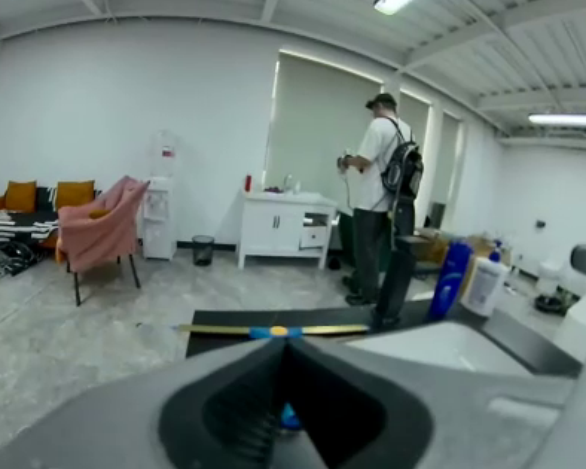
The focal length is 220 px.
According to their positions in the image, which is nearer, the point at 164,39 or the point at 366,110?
the point at 164,39

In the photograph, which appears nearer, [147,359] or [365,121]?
[147,359]

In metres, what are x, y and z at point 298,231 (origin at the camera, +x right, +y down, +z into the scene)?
(0.051, -0.028, 2.123)

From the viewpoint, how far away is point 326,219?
7.379ft

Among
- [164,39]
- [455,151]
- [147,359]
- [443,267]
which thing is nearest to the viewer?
[443,267]

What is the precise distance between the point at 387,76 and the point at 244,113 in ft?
6.13

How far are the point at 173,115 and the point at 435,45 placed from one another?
274.2cm

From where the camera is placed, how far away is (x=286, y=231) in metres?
2.09

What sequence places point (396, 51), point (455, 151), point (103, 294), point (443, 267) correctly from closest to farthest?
point (443, 267)
point (103, 294)
point (396, 51)
point (455, 151)

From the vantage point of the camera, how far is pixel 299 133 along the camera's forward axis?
230.2 centimetres

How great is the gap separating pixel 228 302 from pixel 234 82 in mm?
2026

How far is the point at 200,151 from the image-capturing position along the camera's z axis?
78.09 inches

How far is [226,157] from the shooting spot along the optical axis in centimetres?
208.5

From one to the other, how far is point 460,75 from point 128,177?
3920 millimetres

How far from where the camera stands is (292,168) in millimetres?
2384

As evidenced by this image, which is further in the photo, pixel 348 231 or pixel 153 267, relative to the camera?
pixel 348 231

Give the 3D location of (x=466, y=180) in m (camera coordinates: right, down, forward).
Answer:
(2.840, -0.847, 3.133)

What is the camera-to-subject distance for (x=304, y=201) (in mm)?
2072

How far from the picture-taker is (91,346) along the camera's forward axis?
0.84 metres

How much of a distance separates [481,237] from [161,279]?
333.7 centimetres

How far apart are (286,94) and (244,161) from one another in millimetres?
860

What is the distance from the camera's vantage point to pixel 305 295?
178.8 cm

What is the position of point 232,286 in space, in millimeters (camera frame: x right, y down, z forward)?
(-475, 418, 1721)
